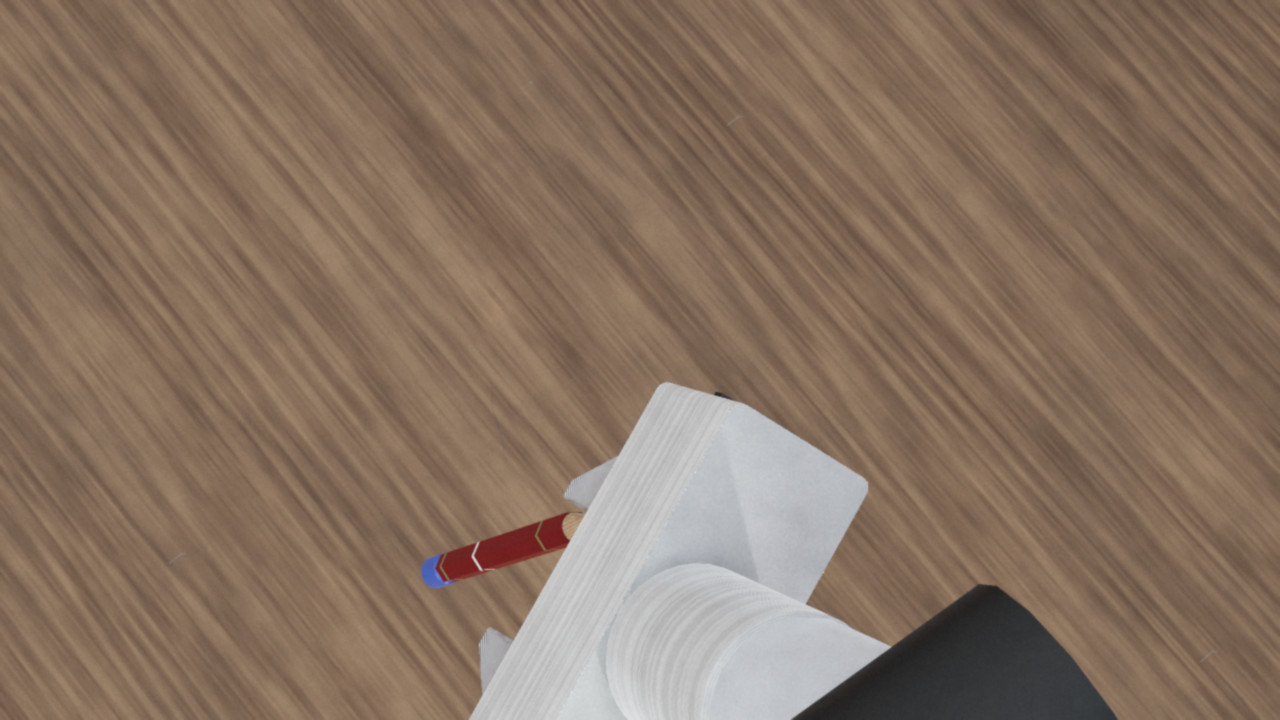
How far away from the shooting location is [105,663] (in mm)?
1072

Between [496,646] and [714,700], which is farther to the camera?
[496,646]

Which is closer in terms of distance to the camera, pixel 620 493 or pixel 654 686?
pixel 654 686

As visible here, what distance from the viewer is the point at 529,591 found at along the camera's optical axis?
3.544ft

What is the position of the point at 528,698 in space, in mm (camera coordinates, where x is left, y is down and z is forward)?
(29, 87, 638)

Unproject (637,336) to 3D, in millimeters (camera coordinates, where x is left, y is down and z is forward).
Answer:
(1, -10, 1109)

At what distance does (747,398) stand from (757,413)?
18.68 inches

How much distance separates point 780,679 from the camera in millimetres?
531

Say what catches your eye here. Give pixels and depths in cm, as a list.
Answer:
- pencil [501,550]: 76.5 cm

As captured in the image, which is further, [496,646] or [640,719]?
[496,646]

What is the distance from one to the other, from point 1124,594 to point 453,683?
0.293 metres

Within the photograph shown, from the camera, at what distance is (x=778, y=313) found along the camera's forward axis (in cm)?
111.2

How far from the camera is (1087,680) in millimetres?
475

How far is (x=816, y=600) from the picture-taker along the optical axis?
3.542 feet

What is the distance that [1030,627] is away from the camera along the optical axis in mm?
481

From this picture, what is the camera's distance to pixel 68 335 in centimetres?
110.8

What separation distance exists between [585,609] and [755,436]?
0.063m
